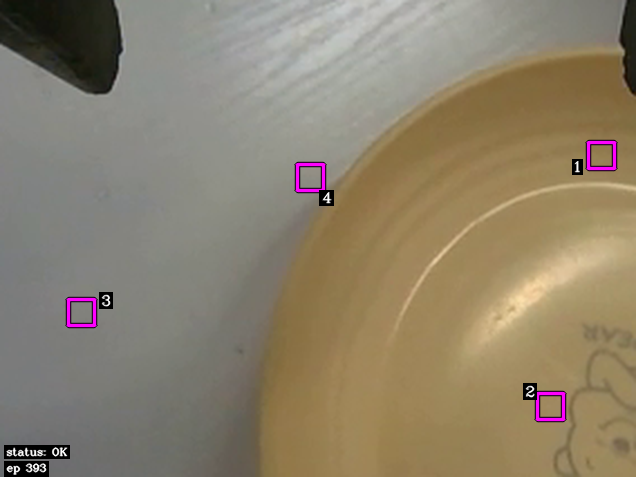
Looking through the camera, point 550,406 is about twenty-three centimetres away.
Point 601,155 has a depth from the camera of twenty-five centimetres.
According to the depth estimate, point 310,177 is twenty-four centimetres from the camera.
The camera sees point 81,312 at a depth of twenty-three centimetres.
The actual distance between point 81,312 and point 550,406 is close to twelve centimetres.
